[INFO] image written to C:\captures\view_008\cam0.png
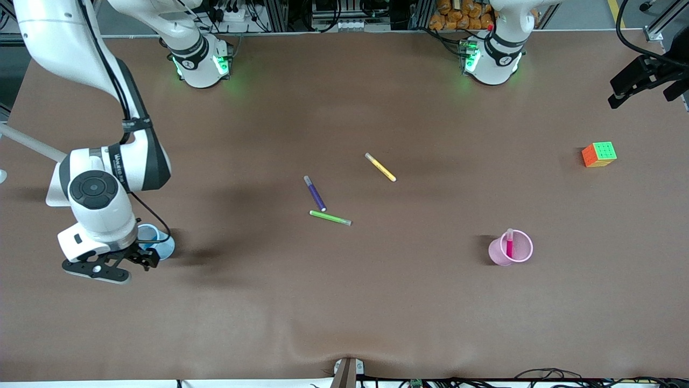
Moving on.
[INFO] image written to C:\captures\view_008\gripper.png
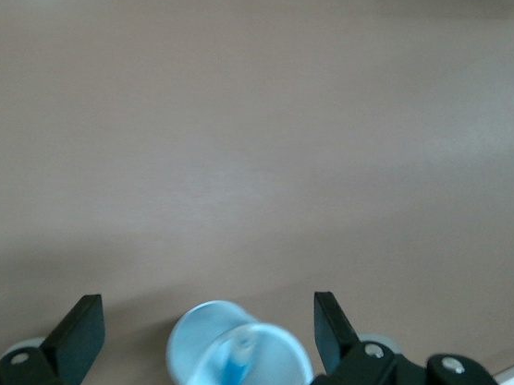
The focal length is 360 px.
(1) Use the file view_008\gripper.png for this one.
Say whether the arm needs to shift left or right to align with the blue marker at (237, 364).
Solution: right
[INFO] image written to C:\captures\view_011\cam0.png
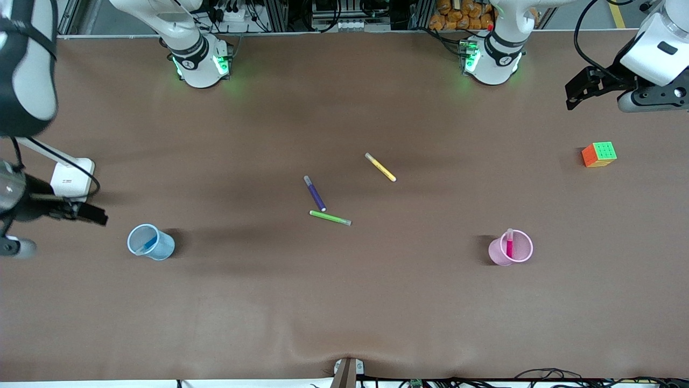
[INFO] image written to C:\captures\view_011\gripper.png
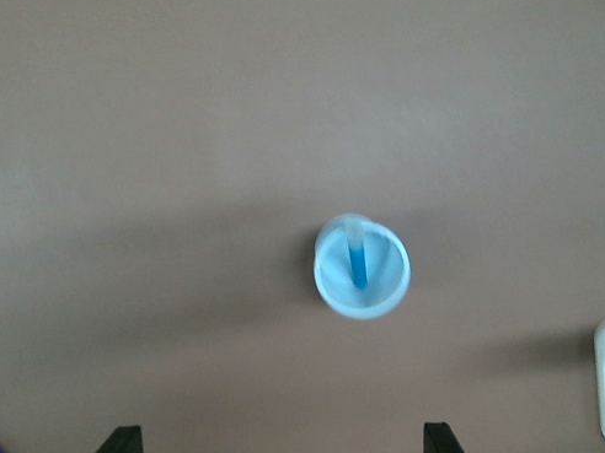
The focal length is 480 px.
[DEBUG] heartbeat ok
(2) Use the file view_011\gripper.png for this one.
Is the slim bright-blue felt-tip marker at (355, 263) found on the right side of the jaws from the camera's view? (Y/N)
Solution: Y
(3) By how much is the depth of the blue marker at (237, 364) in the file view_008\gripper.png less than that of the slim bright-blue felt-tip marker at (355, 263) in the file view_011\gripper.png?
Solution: 23.7 cm
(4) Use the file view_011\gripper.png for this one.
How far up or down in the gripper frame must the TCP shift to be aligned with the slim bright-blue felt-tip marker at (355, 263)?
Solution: 1.8 cm up
